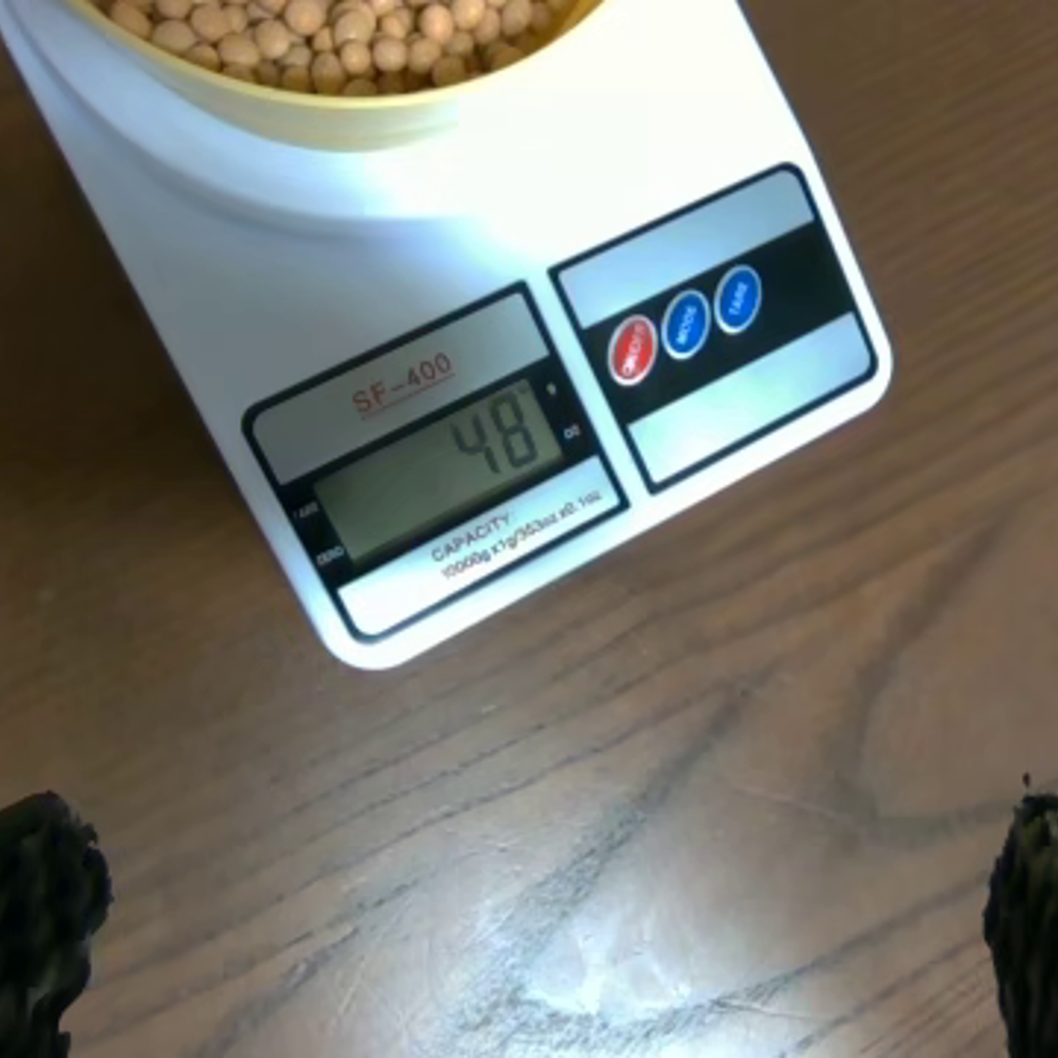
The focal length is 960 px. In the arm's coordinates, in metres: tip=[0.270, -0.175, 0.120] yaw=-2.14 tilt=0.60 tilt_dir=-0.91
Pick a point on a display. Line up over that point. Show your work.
Display: pixel (424, 480)
Where the gripper would land: (433, 733)
Gap right in the image ≈ -0.005 m
Gap up in the image ≈ 0.055 m
Image right, in the arm's axes = (cos(yaw), sin(yaw)) = (cos(-2.14), sin(-2.14)) = (-0.539, -0.842)
Image up, in the arm's axes = (-sin(yaw), cos(yaw)) = (0.842, -0.539)
Move = gap right * image right + gap up * image up = -0.005 * (-0.539, -0.842) + 0.055 * (0.842, -0.539) = (0.049, -0.025) m
Goal = tip + move = (0.270, -0.175) + (0.049, -0.025) = (0.319, -0.200) m
Distance to move = sqrt(0.049^2 + (-0.025)^2) = 0.055 m
Lined up to begin with (within 0.02 m)? 0.055 >= 0.02, so no
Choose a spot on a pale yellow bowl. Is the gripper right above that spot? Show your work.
Pale yellow bowl: pixel (333, 121)
Where the gripper would land: (433, 733)
Gap right in the image ≈ -0.026 m
Gap up in the image ≈ 0.111 m
Image right, in the arm's axes = (cos(yaw), sin(yaw)) = (cos(-2.14), sin(-2.14)) = (-0.539, -0.842)
Image up, in the arm's axes = (-sin(yaw), cos(yaw)) = (0.842, -0.539)
Move = gap right * image right + gap up * image up = -0.026 * (-0.539, -0.842) + 0.111 * (0.842, -0.539) = (0.107, -0.038) m
Goal = tip + move = (0.270, -0.175) + (0.107, -0.038) = (0.377, -0.213) m
Distance to move = sqrt(0.107^2 + (-0.038)^2) = 0.114 m
Lined up (within 0.02 m)? 0.114 >= 0.02, so no
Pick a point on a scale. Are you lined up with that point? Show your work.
Scale: pixel (515, 324)
Where the gripper would land: (433, 733)
Gap right in the image ≈ 0.013 m
Gap up in the image ≈ 0.089 m
Image right, in the arm's axes = (cos(yaw), sin(yaw)) = (cos(-2.14), sin(-2.14)) = (-0.539, -0.842)
Image up, in the arm's axes = (-sin(yaw), cos(yaw)) = (0.842, -0.539)
Move = gap right * image right + gap up * image up = 0.013 * (-0.539, -0.842) + 0.089 * (0.842, -0.539) = (0.068, -0.059) m
Goal = tip + move = (0.270, -0.175) + (0.068, -0.059) = (0.338, -0.234) m
Distance to move = sqrt(0.068^2 + (-0.059)^2) = 0.090 m
Lined up (within 0.02 m)? 0.090 >= 0.02, so no
